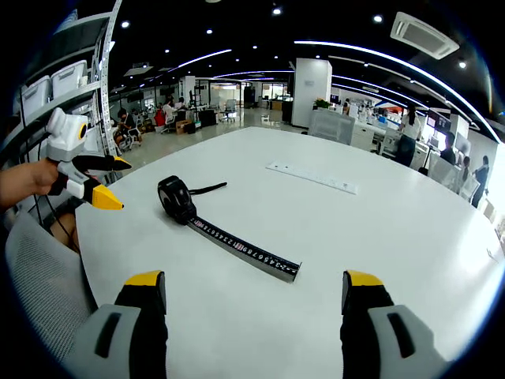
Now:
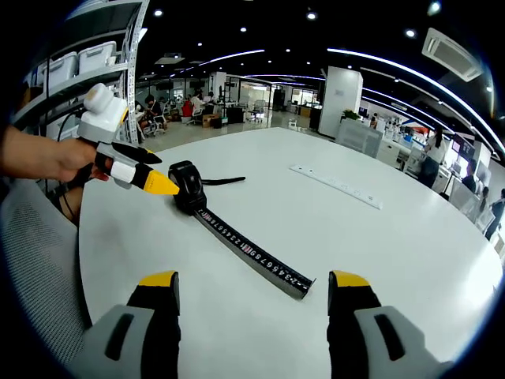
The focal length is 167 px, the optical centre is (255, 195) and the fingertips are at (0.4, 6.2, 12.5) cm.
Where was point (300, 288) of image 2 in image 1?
[289, 272]
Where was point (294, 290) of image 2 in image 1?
[285, 274]
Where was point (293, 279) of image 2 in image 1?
[283, 266]
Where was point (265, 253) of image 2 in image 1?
[255, 247]
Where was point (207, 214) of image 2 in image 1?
[198, 221]
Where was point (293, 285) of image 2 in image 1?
[284, 270]
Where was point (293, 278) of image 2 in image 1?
[282, 265]
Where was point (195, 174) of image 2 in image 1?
[183, 188]
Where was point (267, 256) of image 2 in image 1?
[257, 250]
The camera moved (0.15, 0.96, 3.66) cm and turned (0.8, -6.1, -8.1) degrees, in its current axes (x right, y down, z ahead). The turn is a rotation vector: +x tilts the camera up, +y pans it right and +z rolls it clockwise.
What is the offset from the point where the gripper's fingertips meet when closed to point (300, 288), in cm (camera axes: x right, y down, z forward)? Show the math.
Match in image 1: (289, 272)
Lens distortion: too large to triangulate
Depth ~ 17.1 cm
Right of the camera ~ 5.3 cm
Down from the camera ~ 11.0 cm
From the fingertips = (right, down, depth) - fingertips = (5.3, 11.0, 17.1) - (0.4, 6.2, 12.5) = (4.9, 4.8, 4.6) cm
Would closing now pinch that exact spot? no
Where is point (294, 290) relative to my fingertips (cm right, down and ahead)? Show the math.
Match in image 1: (285, 274)
Lens distortion: too large to triangulate
Depth ~ 17.3 cm
Right of the camera ~ 4.7 cm
Down from the camera ~ 11.4 cm
From the fingertips = (right, down, depth) - fingertips = (4.7, 11.4, 17.3) - (0.4, 6.2, 12.5) = (4.3, 5.2, 4.8) cm
Would closing now pinch that exact spot? no
